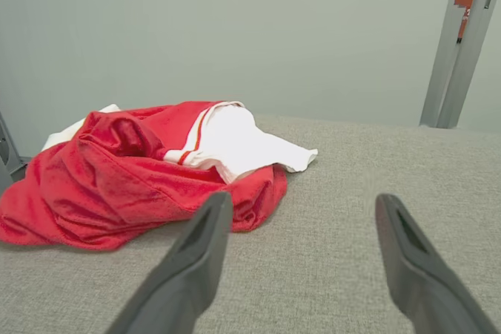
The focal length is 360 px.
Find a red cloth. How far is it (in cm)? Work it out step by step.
Location: (99, 192)
Endpoints: (125, 111), (138, 234)
Size in pixels = √((138 - 125)² + (234 - 111)²) = 124 px
Real size ≈ 8.4 cm
Distance = focal length · real size / size in pixels = 360 · 8.4 / 124 = 24.4 cm
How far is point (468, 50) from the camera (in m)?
0.656
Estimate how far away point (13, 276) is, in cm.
23.3
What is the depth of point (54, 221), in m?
0.248
